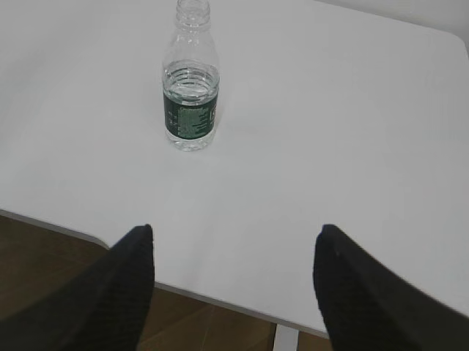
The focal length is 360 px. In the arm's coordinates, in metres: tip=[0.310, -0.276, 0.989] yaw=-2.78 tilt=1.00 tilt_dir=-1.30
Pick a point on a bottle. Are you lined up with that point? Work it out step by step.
Bottle: pixel (191, 82)
Going straight down, the gripper lands at: (193, 335)
Offset right in the image ≈ -0.016 m
Offset up in the image ≈ 0.218 m
Image right, in the arm's axes = (cos(yaw), sin(yaw)) = (cos(-2.78), sin(-2.78)) = (-0.935, -0.354)
Image up, in the arm's axes = (-sin(yaw), cos(yaw)) = (0.354, -0.935)
Move = offset right × image right + offset up × image up = -0.016 × (-0.935, -0.354) + 0.218 × (0.354, -0.935) = (0.092, -0.198) m
Target = tip + move = (0.310, -0.276) + (0.092, -0.198) = (0.402, -0.474) m
Length of the move = √(0.092² + (-0.198)²) = 0.218 m
Lined up (within 0.02 m)? 0.218 ≥ 0.02, so no
